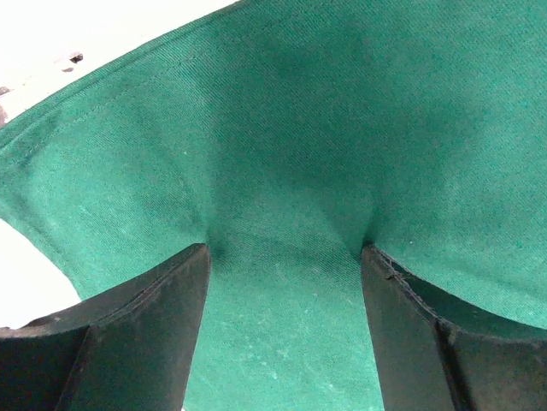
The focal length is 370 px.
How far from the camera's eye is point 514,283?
5.58 inches

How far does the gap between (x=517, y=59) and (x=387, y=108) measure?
0.129ft

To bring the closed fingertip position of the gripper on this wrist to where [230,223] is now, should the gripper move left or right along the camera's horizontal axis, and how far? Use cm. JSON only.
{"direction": "left", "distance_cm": 2.2}

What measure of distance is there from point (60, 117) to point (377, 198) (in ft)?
0.407

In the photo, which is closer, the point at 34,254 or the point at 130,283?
the point at 130,283

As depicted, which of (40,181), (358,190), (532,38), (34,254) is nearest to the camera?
(532,38)

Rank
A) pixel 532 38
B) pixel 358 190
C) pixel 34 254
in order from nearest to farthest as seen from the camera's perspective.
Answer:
1. pixel 532 38
2. pixel 358 190
3. pixel 34 254

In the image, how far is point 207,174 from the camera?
0.145 m

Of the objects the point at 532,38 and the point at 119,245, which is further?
the point at 119,245

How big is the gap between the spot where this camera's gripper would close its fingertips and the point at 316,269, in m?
0.019

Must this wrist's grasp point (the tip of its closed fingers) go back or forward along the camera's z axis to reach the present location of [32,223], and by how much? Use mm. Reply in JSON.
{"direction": "forward", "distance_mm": 26}

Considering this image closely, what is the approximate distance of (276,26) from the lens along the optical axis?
0.114 meters

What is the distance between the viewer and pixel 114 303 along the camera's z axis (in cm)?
8.8

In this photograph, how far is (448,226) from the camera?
0.133 metres

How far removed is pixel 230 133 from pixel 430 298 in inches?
3.41

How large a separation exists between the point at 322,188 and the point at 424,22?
0.063 meters

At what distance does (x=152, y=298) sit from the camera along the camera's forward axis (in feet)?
0.308

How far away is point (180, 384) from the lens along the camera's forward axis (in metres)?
0.115

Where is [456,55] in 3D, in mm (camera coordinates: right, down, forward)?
(55, -45, 107)

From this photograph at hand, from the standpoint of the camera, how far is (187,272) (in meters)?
0.123

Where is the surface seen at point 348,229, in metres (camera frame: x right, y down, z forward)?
(0.030, 0.009, 0.146)

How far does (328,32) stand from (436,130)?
0.154 ft

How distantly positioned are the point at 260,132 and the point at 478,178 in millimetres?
77

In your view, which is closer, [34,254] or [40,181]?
[40,181]

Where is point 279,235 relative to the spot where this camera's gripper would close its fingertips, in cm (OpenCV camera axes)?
(-0.2, -0.6, 0.4)

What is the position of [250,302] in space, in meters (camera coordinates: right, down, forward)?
(-0.010, 0.046, 0.177)

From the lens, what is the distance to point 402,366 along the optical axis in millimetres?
87
